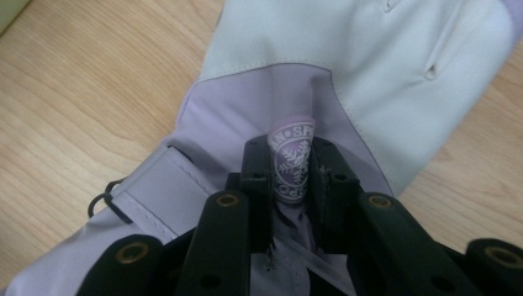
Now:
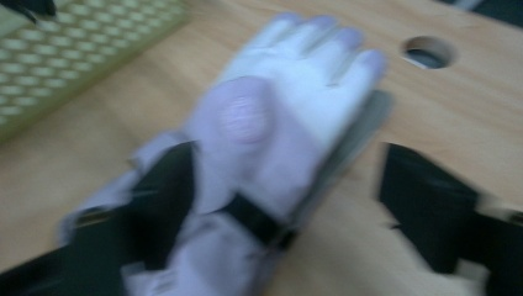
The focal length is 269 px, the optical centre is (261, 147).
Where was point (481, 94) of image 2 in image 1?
out of view
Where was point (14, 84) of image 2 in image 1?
out of view
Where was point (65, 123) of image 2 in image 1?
out of view
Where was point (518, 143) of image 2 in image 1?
out of view
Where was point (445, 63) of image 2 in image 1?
out of view
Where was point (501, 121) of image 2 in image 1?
out of view
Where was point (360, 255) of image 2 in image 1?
hidden
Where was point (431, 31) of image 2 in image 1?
out of view
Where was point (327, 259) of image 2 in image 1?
hidden
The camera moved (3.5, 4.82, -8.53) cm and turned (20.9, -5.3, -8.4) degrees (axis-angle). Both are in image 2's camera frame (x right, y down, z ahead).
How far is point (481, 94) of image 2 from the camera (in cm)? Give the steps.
Match in image 1: out of view, so can't triangulate
Depth by eye ≈ 24.1 cm
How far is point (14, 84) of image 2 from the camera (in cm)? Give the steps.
Match in image 1: out of view, so can't triangulate
Depth by eye ≈ 23.7 cm
